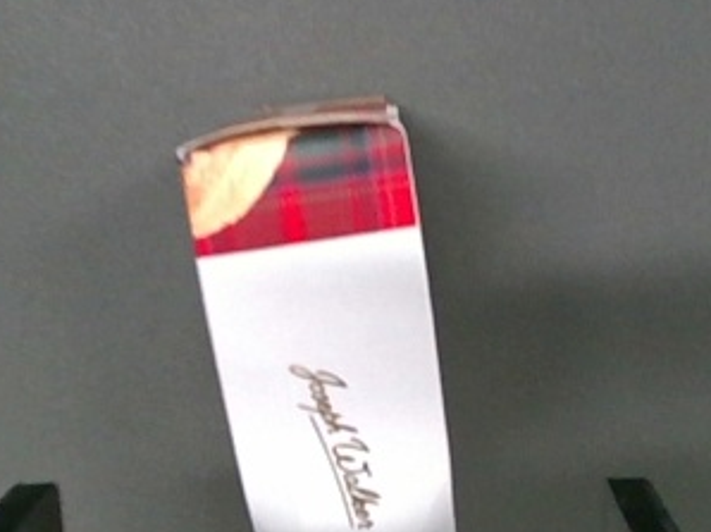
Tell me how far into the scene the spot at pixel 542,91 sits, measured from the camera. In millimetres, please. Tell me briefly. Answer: About 209 millimetres.
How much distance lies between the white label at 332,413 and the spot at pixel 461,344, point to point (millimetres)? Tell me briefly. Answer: 79 millimetres or so.
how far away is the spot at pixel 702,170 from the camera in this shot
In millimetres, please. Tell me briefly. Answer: Estimated at 212 millimetres.
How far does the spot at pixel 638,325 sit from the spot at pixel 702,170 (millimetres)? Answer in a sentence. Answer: They're about 40 millimetres apart.
